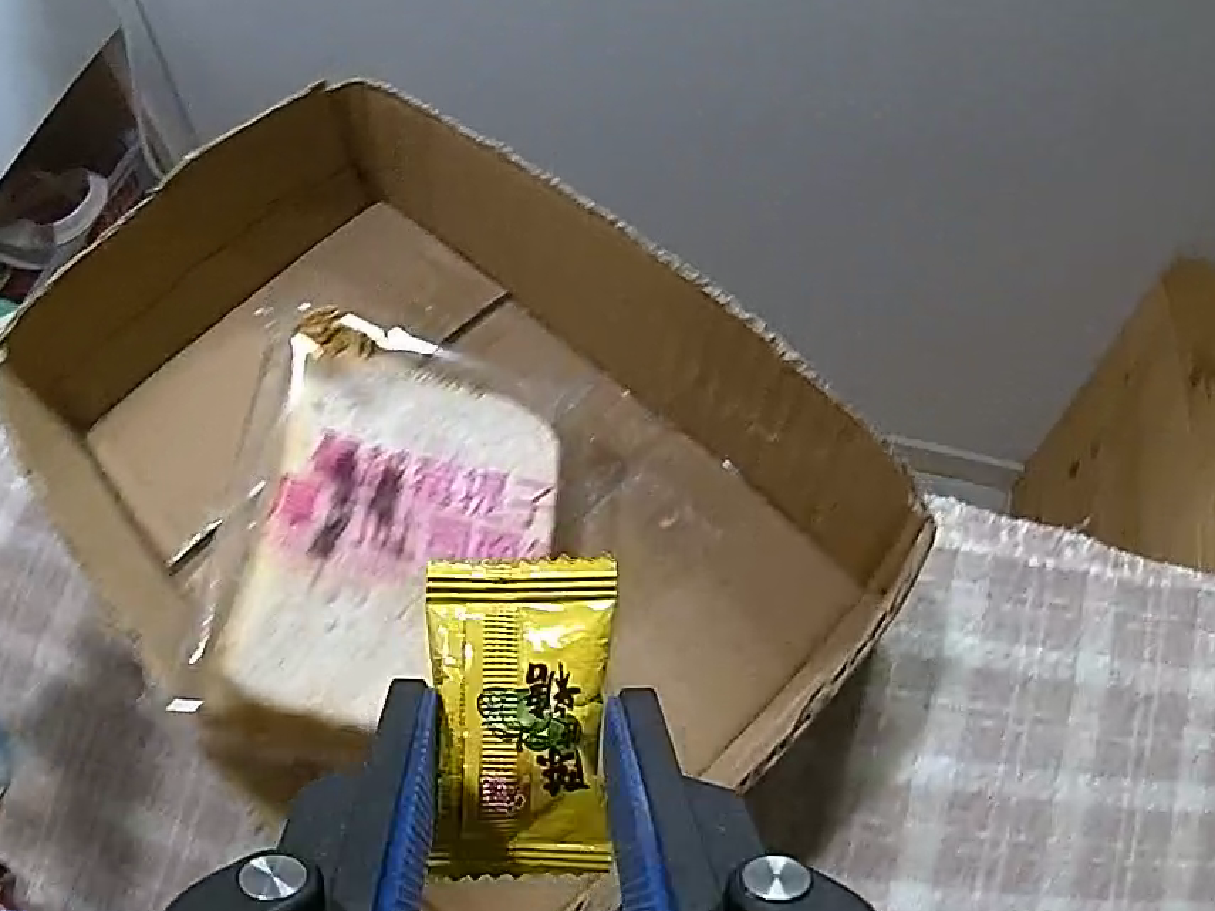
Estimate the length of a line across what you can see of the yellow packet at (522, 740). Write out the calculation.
Actual size ≈ 4.6 cm
Opposite edges: (521, 561), (523, 873)
Apparent size = √((523 − 521)² + (873 − 561)²) = 312 px
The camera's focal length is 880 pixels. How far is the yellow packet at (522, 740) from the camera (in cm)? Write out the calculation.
Depth = focal length × actual size / apparent size = 880 × 4.6 / 312 = 13.0 cm
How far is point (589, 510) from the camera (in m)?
0.266
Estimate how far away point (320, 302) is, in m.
0.318
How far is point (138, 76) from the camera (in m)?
0.736
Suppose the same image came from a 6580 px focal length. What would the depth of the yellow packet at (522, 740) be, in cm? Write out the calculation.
Depth = focal length × actual size / apparent size = 6580 × 4.6 / 312 = 97.0 cm
